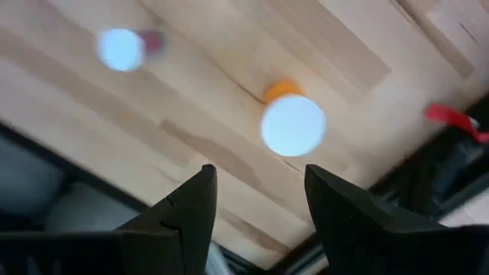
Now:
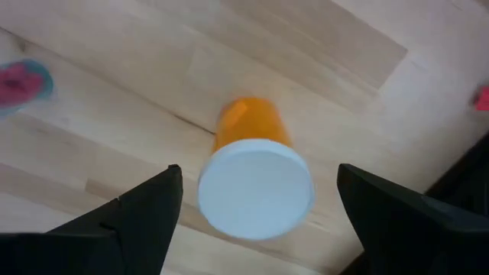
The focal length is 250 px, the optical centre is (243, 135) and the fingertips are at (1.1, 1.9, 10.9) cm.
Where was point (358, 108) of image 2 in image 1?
[354, 101]
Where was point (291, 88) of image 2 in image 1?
[314, 78]
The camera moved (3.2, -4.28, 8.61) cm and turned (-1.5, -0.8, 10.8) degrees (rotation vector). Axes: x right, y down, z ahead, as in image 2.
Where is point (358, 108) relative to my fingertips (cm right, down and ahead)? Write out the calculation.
In image 1: (354, 101)
Lens distortion: small
With the camera's turn undone = (354, 101) rotated by (1.5, 0.8, -10.8) degrees = (350, 73)
Parallax in y = 73 − 108 = -35 px
Pixels from centre = 73 − 135 = -62 px
Depth = (focal length × move down − pixels from centre × move ahead) ÷ parallax = (250 × (-4.28) − (-62) × 8.61) ÷ (-35) = (-1070 − (-533.82)) ÷ (-35) = -536.18 ÷ (-35) = 15.3 cm
Right of the camera = (x − centre x) × depth ÷ focal length = (358 − 243) × 15.3 ÷ 250 = 7.0 cm
Down from the camera = (y − centre y) × depth ÷ focal length = (108 − 135) × 15.3 ÷ 250 = -1.7 cm
Offset = (right, down, depth) − fingertips = (7.0, -1.7, 15.3) − (1.1, 1.9, 10.9) = (5.9, -3.6, 4.4) cm
Would closing now pinch that exact spot? no
